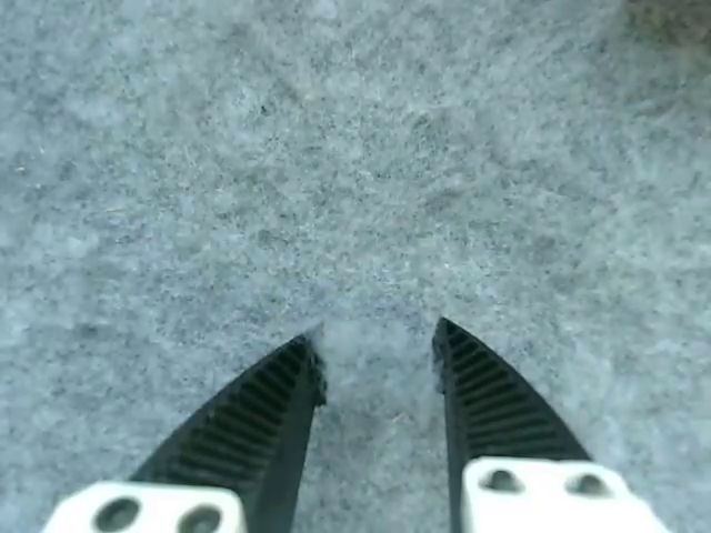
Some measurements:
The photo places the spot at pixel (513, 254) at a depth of 5.1 inches.
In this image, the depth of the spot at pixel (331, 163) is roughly 5.3 inches.
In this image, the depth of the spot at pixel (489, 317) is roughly 5.1 inches.
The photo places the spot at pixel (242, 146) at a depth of 5.3 inches.
